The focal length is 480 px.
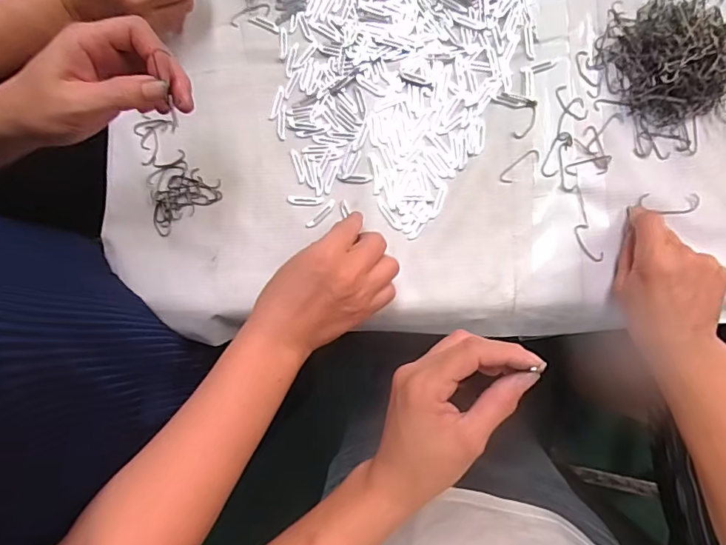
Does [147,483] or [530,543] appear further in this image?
[530,543]

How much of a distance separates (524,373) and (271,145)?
313 millimetres

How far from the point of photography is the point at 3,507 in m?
0.266

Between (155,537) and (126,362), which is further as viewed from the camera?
(126,362)

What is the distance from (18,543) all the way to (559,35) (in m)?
0.560

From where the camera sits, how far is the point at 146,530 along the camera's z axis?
28.9 centimetres

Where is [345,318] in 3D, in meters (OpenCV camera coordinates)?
(-0.013, 0.036, 0.374)

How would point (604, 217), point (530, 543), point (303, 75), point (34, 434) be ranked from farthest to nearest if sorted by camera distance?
point (303, 75), point (604, 217), point (530, 543), point (34, 434)

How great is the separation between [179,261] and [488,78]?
0.339m

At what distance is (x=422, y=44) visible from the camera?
1.502 ft

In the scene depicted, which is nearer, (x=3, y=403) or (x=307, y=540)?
(x=3, y=403)

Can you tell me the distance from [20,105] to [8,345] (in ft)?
0.537

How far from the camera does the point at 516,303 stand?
427 millimetres

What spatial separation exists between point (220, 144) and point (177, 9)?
0.416 ft

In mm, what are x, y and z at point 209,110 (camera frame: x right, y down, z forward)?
(-151, -159, 474)

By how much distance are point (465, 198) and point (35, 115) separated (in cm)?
33.5

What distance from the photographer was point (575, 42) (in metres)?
0.442

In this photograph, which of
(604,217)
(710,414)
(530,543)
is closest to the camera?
(710,414)

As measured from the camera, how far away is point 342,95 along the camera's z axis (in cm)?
46.3

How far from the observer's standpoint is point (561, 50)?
44.3cm

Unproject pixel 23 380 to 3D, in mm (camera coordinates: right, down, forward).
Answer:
(-191, 61, 272)

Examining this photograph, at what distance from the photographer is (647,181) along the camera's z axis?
0.422 metres

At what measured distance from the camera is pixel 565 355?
3.435ft
